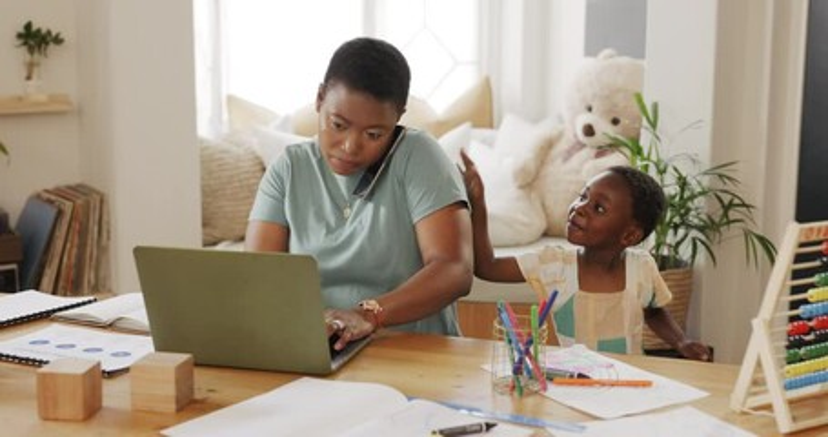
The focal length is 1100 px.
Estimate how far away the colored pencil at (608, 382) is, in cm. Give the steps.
Edges: (551, 381), (653, 384)
Real size parallel to the image plane ≈ 15.1 cm
Size in the image = √((653 − 551)² + (384 − 381)²) = 102 px
Depth = focal length × real size / size in the image = 1100 × 15.1 / 102 = 162.8 cm
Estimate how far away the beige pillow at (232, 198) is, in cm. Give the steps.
Edges: (228, 138), (230, 241)
Real size parallel to the image plane ≈ 37.2 cm
Size in the image = √((230 − 228)² + (241 − 138)²) = 103 px
Depth = focal length × real size / size in the image = 1100 × 37.2 / 103 = 397.3 cm
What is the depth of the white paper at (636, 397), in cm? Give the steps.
Edges: (550, 349), (691, 402)
Real size parallel to the image plane ≈ 21.8 cm
Size in the image = √((691 − 550)² + (402 − 349)²) = 151 px
Depth = focal length × real size / size in the image = 1100 × 21.8 / 151 = 158.8 cm
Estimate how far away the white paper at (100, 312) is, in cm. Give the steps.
Edges: (52, 316), (147, 316)
Real size parallel to the image plane ≈ 17.2 cm
Size in the image = 147 − 52 = 95 px
Depth = focal length × real size / size in the image = 1100 × 17.2 / 95 = 199.2 cm
